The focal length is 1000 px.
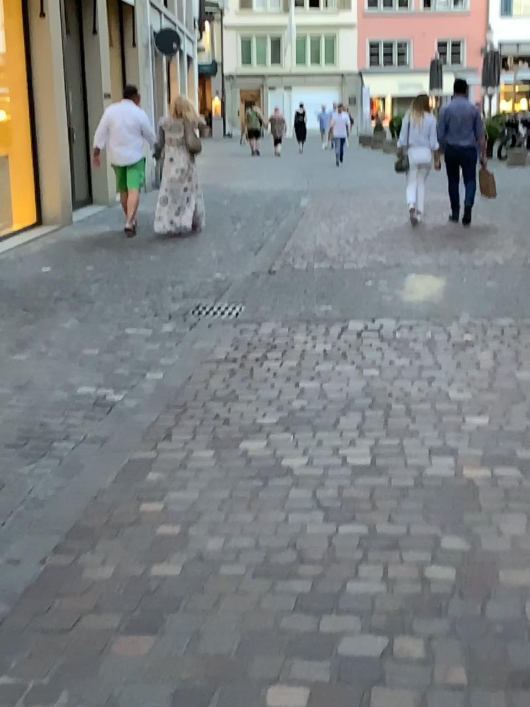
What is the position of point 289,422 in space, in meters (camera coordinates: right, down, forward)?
(0.11, 0.30, 4.30)

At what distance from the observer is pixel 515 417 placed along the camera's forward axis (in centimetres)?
420

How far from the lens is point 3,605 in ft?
9.32

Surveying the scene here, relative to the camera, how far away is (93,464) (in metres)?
3.95

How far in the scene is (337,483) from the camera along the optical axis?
3.62 meters

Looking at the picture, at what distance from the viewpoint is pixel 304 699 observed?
2.29m

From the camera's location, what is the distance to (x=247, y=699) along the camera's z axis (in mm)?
2306

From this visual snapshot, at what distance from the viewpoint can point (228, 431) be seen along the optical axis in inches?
167

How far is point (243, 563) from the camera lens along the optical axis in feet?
9.93

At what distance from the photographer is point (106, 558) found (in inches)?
123
